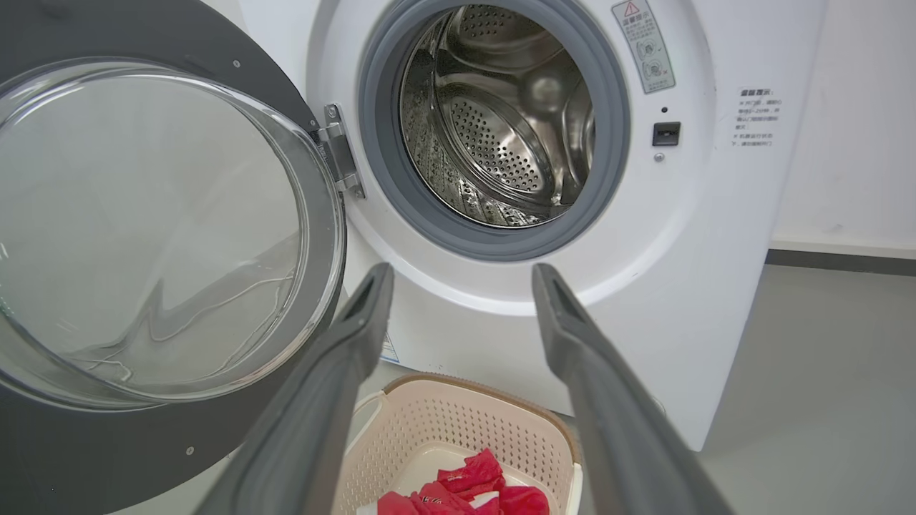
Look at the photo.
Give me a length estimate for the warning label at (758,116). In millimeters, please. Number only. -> 47
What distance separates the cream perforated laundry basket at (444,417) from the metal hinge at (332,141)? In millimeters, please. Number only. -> 465
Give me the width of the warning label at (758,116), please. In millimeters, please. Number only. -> 33
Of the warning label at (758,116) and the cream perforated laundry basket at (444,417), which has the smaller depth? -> warning label
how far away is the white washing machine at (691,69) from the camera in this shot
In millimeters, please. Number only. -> 297
